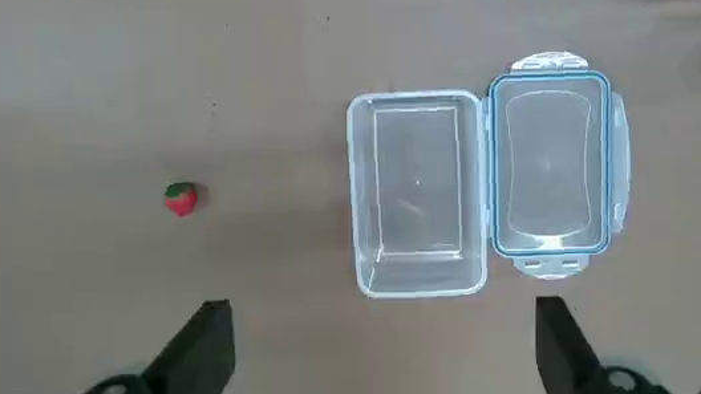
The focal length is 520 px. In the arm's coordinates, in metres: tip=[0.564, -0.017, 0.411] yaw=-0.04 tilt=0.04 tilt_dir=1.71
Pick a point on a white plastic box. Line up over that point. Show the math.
White plastic box: pixel (523, 166)
Spot straight below the gripper: (413, 144)
Offset right in the picture ≈ 0.119 m
Offset up in the picture ≈ -0.025 m
Picture right, in the arm's axes = (cos(yaw), sin(yaw)) = (cos(-0.04), sin(-0.04)) = (0.999, -0.040)
Picture up, in the arm's axes = (-sin(yaw), cos(yaw)) = (0.040, 0.999)
Move = offset right × picture right + offset up × picture up = 0.119 × (0.999, -0.040) + (-0.025) × (0.040, 0.999) = (0.118, -0.030) m
Goal = tip + move = (0.564, -0.017) + (0.118, -0.030) = (0.682, -0.047) m
Length of the move = √(0.118² + (-0.030)²) = 0.122 m
Lined up before the move (within 0.02 m)? 0.122 ≥ 0.02, so no
